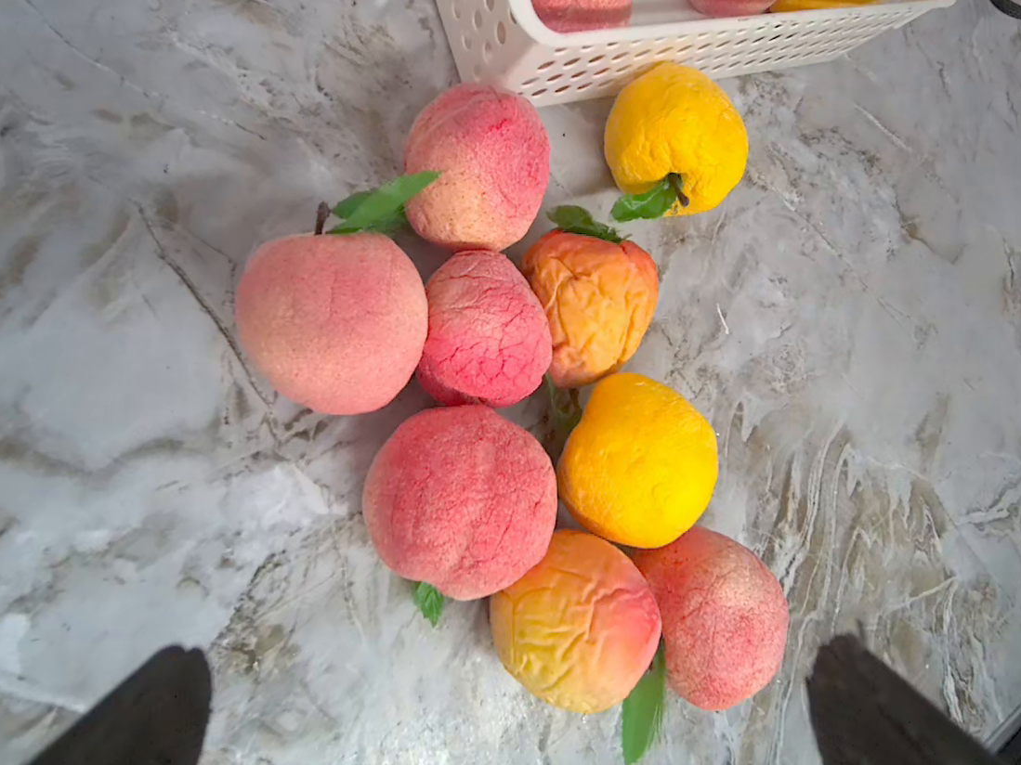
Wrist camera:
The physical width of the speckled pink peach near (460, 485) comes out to 7.1cm.
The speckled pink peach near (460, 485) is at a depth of 22.2cm.
